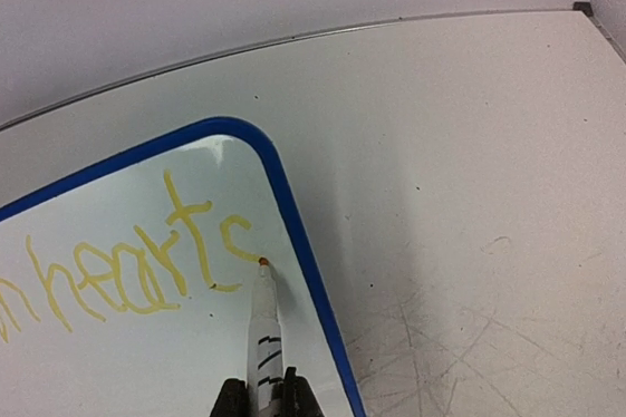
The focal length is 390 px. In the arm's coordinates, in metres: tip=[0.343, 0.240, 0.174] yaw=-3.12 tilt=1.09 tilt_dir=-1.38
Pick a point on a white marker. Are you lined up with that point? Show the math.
White marker: pixel (267, 323)
Going straight down, the gripper lands at: (328, 409)
Gap right in the image ≈ -0.003 m
Gap up in the image ≈ 0.021 m
Image right, in the arm's axes = (cos(yaw), sin(yaw)) = (cos(-3.12), sin(-3.12)) = (-1.000, -0.022)
Image up, in the arm's axes = (-sin(yaw), cos(yaw)) = (0.022, -1.000)
Move = gap right × image right + gap up × image up = -0.003 × (-1.000, -0.022) + 0.021 × (0.022, -1.000) = (0.003, -0.021) m
New position = tip + move = (0.343, 0.240) + (0.003, -0.021) = (0.346, 0.219) m
Distance to move = √(0.003² + (-0.021)²) = 0.021 m
Lined up (within 0.02 m)? 0.021 ≥ 0.02, so no
